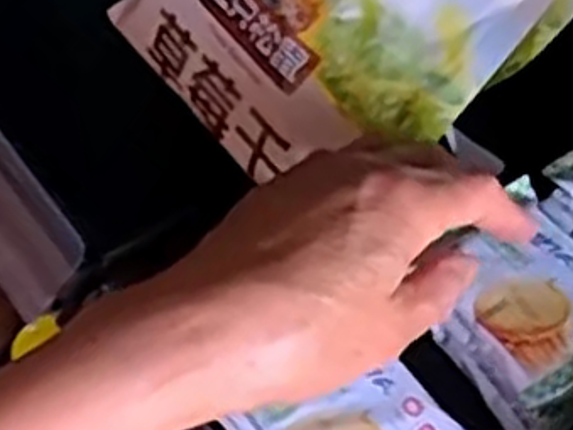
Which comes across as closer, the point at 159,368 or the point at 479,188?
the point at 159,368

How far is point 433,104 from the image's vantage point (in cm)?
46.6

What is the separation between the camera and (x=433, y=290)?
0.393m

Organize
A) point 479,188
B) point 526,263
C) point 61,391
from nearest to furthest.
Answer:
point 61,391, point 479,188, point 526,263

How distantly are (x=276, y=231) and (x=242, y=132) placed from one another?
150mm

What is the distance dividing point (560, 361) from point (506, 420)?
35mm

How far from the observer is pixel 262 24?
492 mm

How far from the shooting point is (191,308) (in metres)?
0.338

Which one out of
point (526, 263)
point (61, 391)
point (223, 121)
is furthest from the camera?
point (223, 121)

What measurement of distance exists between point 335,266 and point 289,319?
23 millimetres

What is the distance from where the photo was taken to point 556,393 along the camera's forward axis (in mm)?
427

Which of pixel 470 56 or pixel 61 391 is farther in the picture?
pixel 470 56

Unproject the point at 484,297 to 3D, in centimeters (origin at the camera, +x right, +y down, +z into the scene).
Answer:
(7.5, 3.1, 43.2)

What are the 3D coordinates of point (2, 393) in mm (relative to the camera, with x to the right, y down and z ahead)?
(-79, 49, 320)

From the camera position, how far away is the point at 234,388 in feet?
1.097

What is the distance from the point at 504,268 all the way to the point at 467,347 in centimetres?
3.7

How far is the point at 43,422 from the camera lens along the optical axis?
1.036ft

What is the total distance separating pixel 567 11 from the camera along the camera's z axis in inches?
18.20

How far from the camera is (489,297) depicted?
1.417ft

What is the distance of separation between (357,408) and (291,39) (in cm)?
16.3

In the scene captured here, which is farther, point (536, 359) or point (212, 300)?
point (536, 359)

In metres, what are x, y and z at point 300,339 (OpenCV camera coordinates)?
(0.004, 0.037, 0.341)

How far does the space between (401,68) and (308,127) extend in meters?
0.047
